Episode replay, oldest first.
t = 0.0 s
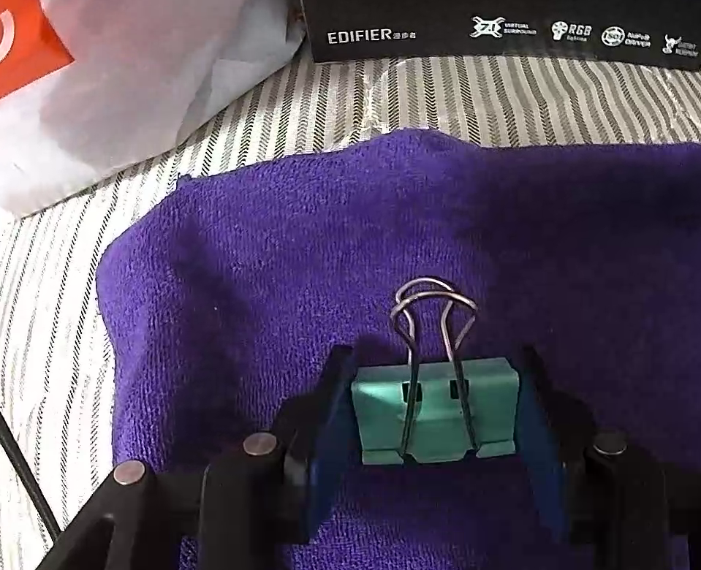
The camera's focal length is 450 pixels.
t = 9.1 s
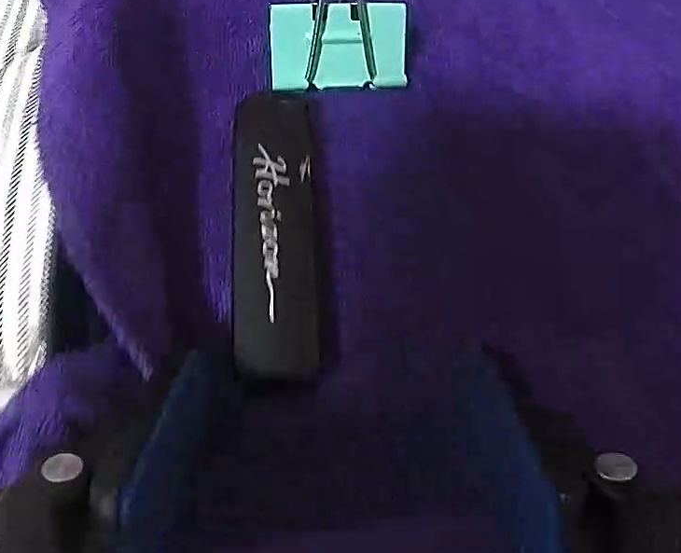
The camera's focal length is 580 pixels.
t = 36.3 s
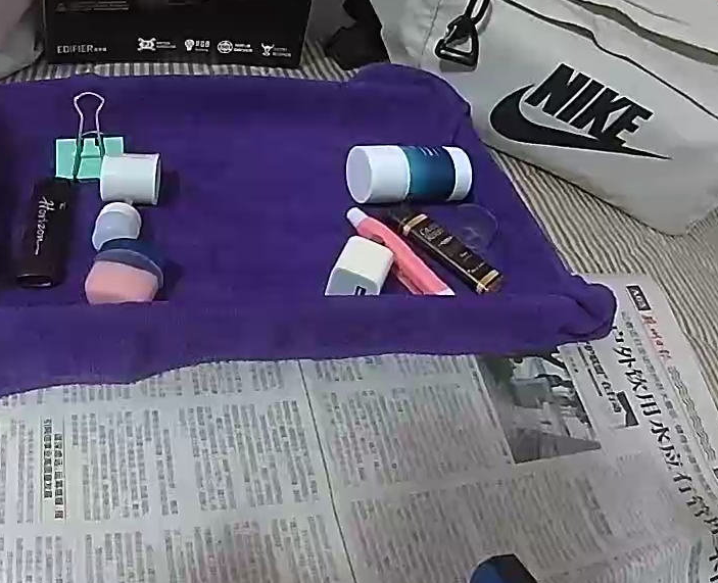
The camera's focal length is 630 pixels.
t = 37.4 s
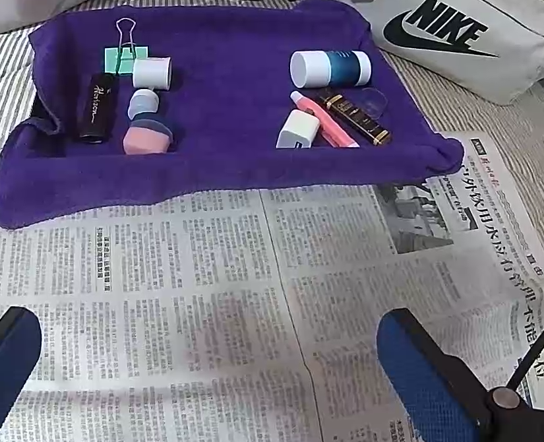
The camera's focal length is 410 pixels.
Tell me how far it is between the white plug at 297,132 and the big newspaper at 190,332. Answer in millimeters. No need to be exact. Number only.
168

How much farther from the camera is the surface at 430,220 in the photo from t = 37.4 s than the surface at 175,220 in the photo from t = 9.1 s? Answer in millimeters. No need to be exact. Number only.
187

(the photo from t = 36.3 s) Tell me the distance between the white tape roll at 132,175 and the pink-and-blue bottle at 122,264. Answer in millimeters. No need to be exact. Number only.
66

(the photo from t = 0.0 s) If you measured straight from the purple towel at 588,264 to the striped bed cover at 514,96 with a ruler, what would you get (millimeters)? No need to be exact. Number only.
91

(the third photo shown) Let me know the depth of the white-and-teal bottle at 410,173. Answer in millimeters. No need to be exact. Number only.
379

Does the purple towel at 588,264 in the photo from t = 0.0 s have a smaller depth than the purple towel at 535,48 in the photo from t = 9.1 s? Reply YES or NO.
YES

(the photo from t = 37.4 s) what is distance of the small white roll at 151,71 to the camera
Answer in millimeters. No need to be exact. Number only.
319

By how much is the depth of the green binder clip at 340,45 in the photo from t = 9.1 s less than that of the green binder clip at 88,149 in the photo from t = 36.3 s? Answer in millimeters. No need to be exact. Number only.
184

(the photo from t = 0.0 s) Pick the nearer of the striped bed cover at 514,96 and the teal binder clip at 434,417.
teal binder clip

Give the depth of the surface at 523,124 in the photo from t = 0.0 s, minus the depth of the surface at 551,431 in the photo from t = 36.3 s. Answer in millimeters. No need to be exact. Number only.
-151

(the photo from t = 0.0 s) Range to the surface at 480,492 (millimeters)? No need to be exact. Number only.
110

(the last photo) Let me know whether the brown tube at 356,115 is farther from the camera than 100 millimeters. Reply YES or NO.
YES

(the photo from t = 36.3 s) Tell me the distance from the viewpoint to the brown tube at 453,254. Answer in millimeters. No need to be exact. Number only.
367

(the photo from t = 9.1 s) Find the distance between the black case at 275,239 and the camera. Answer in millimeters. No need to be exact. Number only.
139

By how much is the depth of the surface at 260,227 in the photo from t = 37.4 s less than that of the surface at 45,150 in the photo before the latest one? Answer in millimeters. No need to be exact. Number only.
62

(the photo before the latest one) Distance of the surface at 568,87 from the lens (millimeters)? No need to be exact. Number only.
440

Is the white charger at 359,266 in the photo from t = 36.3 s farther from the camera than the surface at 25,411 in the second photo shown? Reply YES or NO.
YES

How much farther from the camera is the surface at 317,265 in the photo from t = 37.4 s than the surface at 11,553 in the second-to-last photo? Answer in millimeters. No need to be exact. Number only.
87

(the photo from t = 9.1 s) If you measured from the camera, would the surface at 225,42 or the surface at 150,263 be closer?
surface at 150,263

